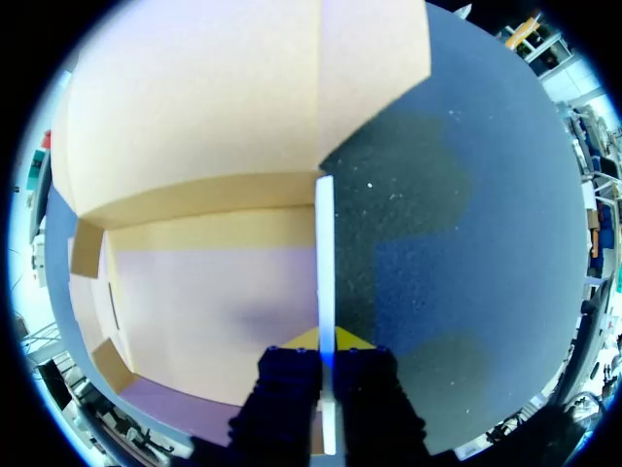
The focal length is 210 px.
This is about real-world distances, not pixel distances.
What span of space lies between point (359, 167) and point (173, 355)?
0.183 meters

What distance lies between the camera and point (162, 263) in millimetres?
101

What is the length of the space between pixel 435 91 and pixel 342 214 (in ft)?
0.433

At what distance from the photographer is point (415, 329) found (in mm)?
111

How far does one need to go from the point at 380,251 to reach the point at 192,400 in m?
0.184

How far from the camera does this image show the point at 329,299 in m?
0.074

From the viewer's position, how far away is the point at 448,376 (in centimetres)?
11.4

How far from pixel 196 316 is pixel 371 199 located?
126mm

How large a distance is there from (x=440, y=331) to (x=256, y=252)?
0.125 metres

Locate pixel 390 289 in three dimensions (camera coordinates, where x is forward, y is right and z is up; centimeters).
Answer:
(11.0, 3.7, -2.3)

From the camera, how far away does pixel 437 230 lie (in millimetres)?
110

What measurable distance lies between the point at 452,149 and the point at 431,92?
0.174ft

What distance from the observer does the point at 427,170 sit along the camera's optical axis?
4.27 inches

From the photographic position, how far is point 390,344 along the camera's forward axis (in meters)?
0.111

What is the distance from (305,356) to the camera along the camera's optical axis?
2.82 inches

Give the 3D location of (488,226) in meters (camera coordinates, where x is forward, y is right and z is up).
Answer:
(0.110, 0.116, 0.017)

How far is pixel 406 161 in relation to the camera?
10.8cm

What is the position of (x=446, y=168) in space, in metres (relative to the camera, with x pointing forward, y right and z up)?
(0.109, 0.079, 0.053)
